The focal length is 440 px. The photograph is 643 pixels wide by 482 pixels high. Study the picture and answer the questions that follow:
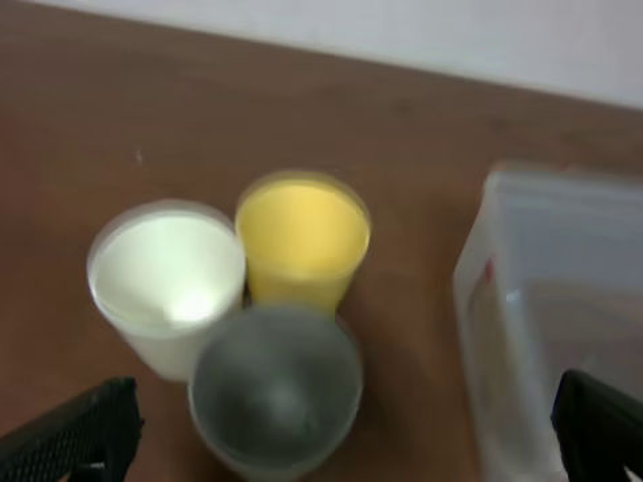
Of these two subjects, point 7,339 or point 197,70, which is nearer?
point 7,339

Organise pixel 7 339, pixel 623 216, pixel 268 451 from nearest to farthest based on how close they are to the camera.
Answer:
1. pixel 268 451
2. pixel 7 339
3. pixel 623 216

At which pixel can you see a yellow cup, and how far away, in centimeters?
(302,234), 30.3 centimeters

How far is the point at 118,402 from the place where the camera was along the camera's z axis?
8.8 centimetres

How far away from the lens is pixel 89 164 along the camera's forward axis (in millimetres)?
394

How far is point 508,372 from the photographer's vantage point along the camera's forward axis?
0.235 meters

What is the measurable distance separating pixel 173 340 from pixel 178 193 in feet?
0.644

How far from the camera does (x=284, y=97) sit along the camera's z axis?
49.1cm

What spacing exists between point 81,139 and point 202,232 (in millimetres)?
238

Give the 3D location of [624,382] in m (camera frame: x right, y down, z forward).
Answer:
(0.225, 0.105, 0.311)

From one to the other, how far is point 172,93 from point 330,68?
0.629ft

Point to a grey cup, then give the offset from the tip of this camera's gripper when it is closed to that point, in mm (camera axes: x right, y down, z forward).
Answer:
(275, 388), offset (-32, 59, 179)

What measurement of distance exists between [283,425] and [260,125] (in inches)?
11.92

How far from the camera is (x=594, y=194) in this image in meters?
0.299

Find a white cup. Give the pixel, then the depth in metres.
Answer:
[169,275], 0.274 metres

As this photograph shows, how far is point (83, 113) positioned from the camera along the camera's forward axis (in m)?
0.437

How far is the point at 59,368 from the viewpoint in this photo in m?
0.278

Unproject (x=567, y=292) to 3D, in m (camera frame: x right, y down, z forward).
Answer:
(0.208, 0.044, 0.359)

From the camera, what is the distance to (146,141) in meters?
0.422

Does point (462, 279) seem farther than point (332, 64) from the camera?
No
